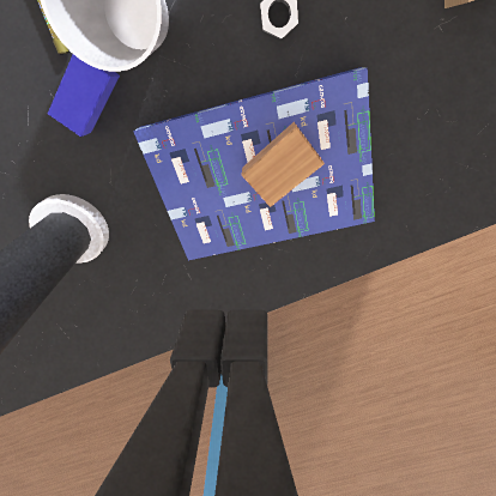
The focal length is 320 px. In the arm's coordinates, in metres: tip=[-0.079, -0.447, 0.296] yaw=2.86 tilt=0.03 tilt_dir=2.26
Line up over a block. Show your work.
Block: at (282, 165)
Where the gripper would land: (250, 122)
Error right in the image ≈ 0.031 m
Error up in the image ≈ -0.037 m
Image right, in the arm's axes = (cos(yaw), sin(yaw)) = (cos(2.86), sin(2.86)) = (-0.961, 0.278)
Image up, in the arm's axes = (-sin(yaw), cos(yaw)) = (-0.278, -0.961)
Move = error right * image right + error up * image up = 0.031 * (-0.961, 0.278) + (-0.037) * (-0.278, -0.961) = (-0.020, 0.044) m
New position = tip + move = (-0.079, -0.447) + (-0.020, 0.044) = (-0.099, -0.403) m
Distance to move = sqrt((-0.020)^2 + 0.044^2) = 0.048 m
Already lined up (within 0.02 m)? 0.048 >= 0.02, so no
